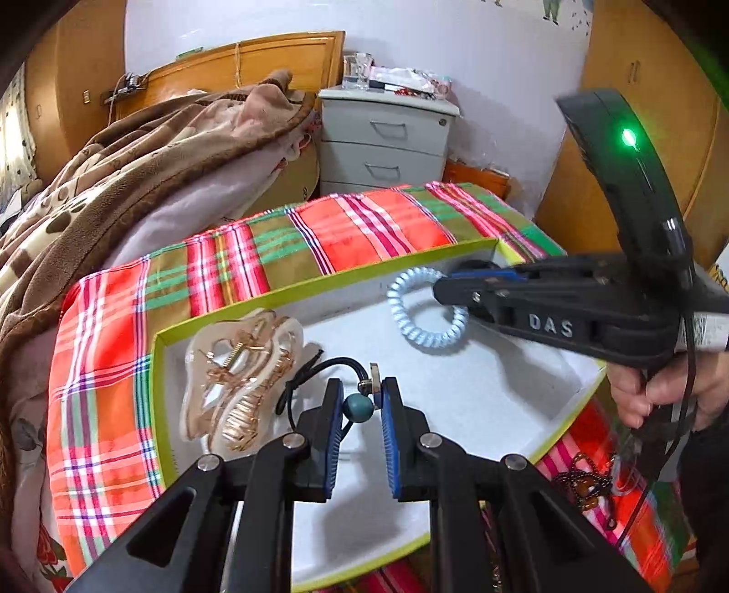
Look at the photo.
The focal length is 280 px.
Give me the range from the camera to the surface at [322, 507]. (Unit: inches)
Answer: 5 in
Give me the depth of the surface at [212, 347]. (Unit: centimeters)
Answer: 12 cm
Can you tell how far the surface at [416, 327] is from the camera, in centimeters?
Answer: 18 cm
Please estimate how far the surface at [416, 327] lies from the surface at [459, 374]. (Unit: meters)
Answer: 0.04 m
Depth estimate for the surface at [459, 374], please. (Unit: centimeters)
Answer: 17 cm
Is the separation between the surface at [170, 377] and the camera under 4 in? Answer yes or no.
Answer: no
